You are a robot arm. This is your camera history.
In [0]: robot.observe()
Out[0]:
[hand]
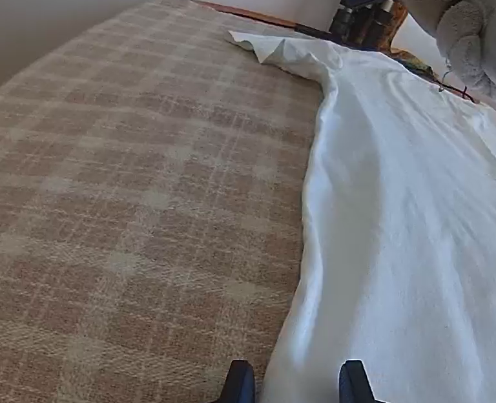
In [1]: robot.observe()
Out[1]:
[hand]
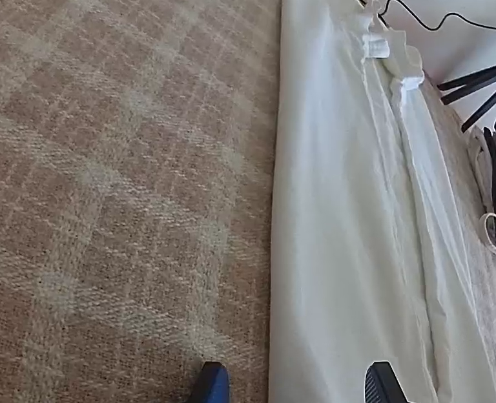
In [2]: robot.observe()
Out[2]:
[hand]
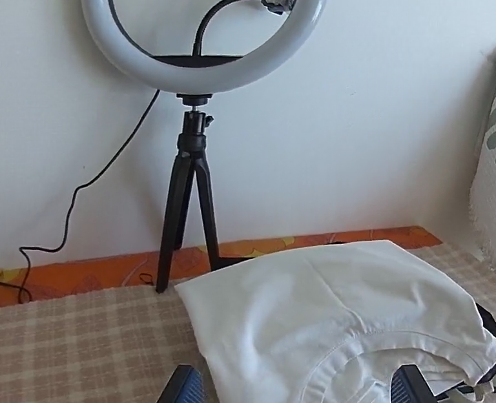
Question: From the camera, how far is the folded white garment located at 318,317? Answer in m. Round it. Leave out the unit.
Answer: 0.30

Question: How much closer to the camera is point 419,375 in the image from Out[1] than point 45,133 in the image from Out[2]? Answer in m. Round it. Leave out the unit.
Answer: 0.23

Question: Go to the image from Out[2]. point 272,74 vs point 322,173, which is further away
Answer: point 322,173

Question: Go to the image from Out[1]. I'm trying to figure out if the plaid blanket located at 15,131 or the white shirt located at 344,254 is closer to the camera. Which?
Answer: plaid blanket

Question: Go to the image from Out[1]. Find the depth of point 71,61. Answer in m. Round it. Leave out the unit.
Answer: 0.13

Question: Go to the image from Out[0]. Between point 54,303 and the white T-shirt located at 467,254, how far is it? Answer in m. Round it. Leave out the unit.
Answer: 0.20

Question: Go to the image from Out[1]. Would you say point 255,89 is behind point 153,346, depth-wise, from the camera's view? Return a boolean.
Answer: True

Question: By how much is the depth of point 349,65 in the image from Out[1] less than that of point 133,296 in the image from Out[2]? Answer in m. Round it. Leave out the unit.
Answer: 0.13

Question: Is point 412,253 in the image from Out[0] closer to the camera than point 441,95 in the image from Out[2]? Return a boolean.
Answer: True

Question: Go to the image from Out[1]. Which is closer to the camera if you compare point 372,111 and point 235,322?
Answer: point 235,322

